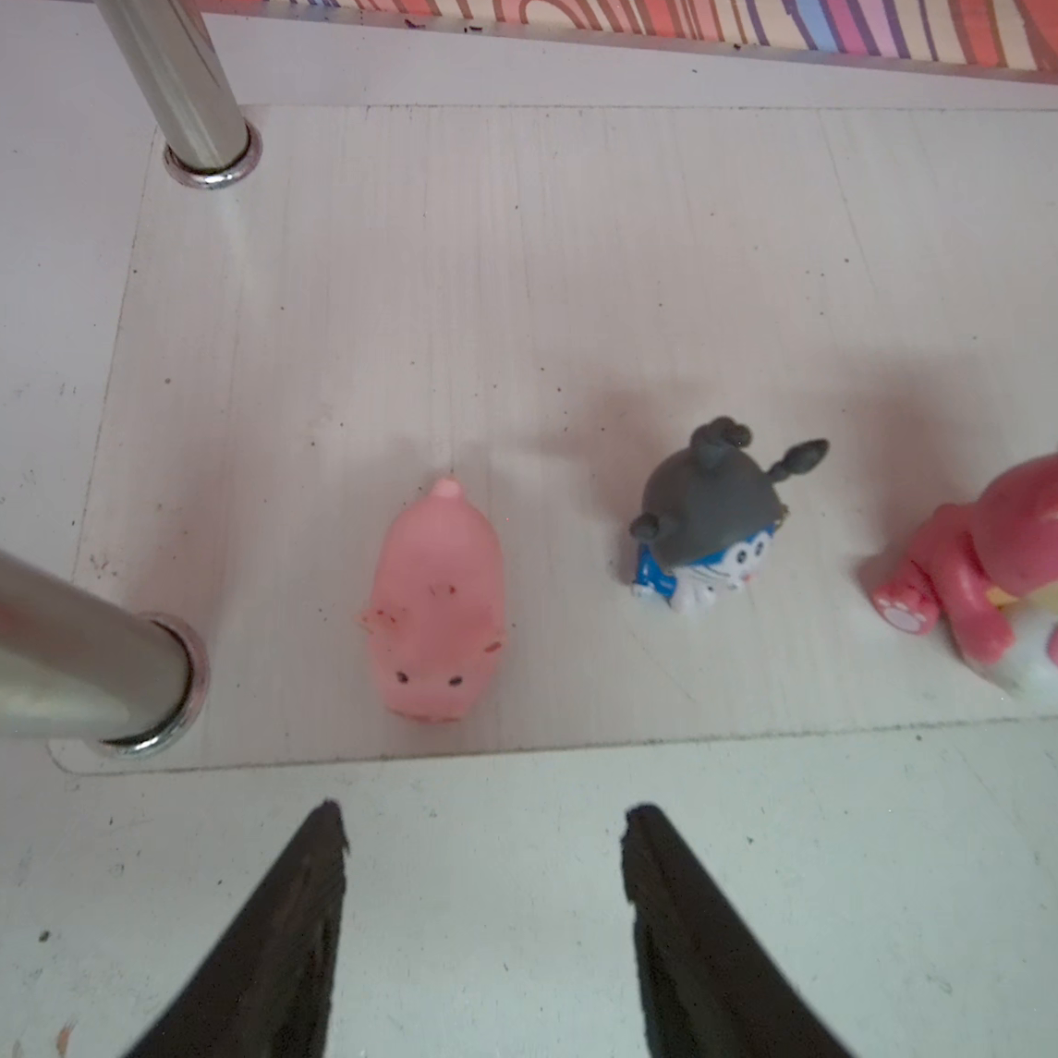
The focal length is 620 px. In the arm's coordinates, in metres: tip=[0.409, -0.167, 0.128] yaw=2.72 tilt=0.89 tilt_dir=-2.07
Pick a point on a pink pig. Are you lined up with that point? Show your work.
Pink pig: pixel (439, 603)
Where the gripper would land if lowered straight down: (452, 814)
Error right in the image ≈ -0.008 m
Error up in the image ≈ 0.042 m
Image right, in the arm's axes = (cos(yaw), sin(yaw)) = (cos(2.72), sin(2.72)) = (-0.912, 0.409)
Image up, in the arm's axes = (-sin(yaw), cos(yaw)) = (-0.409, -0.912)
Move = error right × image right + error up × image up = -0.008 × (-0.912, 0.409) + 0.042 × (-0.409, -0.912) = (-0.010, -0.042) m
Target = tip + move = (0.409, -0.167) + (-0.010, -0.042) = (0.399, -0.209) m
Distance to move = √((-0.010)² + (-0.042)²) = 0.043 m
Lined up (within 0.02 m)? 0.043 ≥ 0.02, so no
